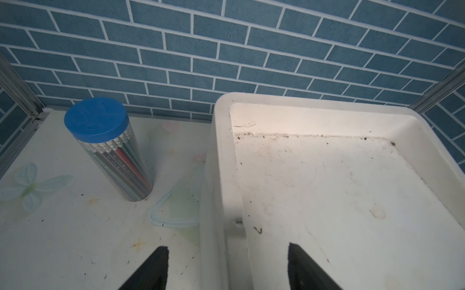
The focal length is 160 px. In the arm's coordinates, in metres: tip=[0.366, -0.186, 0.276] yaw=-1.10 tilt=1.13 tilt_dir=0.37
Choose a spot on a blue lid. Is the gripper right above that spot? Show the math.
Blue lid: pixel (96, 119)
Going straight down, the gripper lands at: (196, 274)
Offset right in the picture ≈ -0.158 m
Offset up in the picture ≈ 0.146 m
Picture right, in the arm's axes = (cos(yaw), sin(yaw)) = (cos(-1.10), sin(-1.10)) = (0.454, -0.891)
Picture up, in the arm's axes = (-sin(yaw), cos(yaw)) = (0.891, 0.454)
Move = offset right × picture right + offset up × picture up = -0.158 × (0.454, -0.891) + 0.146 × (0.891, 0.454) = (0.058, 0.207) m
Goal = tip + move = (0.366, -0.186) + (0.058, 0.207) = (0.424, 0.021) m
Distance to move = √(0.058² + 0.207²) = 0.215 m
Lined up (within 0.02 m)? 0.215 ≥ 0.02, so no
